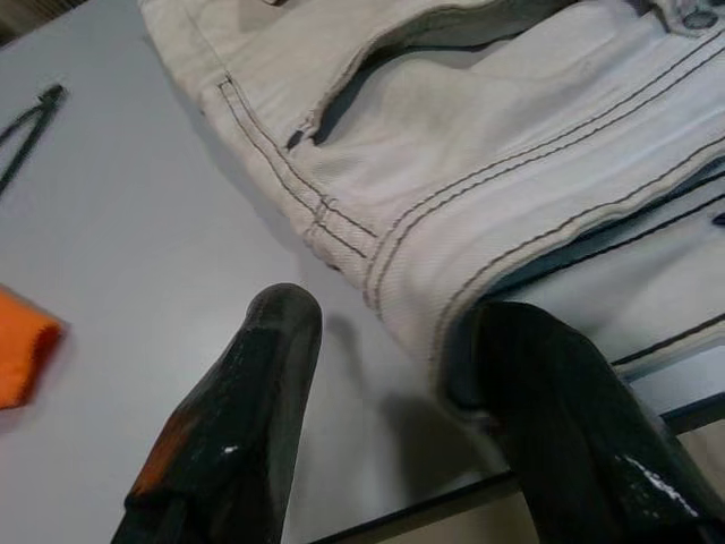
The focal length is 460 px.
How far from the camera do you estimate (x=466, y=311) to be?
90 mm

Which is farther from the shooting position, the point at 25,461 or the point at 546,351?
the point at 25,461

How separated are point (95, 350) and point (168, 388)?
44 mm

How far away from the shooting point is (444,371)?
0.319 ft

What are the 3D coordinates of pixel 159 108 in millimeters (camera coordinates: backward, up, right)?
(-276, 98, -125)

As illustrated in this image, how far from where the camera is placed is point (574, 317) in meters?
0.101

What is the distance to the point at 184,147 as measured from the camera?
23.2cm

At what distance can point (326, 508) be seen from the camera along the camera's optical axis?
10.5cm

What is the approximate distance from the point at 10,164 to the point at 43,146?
2.6cm

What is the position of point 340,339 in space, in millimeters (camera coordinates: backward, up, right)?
(-126, -18, -7)

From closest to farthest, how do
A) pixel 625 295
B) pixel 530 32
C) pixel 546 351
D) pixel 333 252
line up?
pixel 546 351
pixel 625 295
pixel 333 252
pixel 530 32

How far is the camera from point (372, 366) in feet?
0.387

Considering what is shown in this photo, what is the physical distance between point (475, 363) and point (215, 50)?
266 mm

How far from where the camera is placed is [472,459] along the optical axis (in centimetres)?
9.8

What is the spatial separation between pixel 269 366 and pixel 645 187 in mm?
93

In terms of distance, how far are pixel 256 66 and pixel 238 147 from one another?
0.213ft

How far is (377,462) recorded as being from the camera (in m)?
0.105

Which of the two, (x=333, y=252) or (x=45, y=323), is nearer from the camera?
(x=333, y=252)

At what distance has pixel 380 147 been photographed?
15.1 centimetres

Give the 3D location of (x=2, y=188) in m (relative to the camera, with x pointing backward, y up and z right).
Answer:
(-0.294, 0.053, -0.233)

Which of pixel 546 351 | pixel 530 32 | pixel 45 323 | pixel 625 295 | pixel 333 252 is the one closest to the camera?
pixel 546 351

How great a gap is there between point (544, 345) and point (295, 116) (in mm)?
136
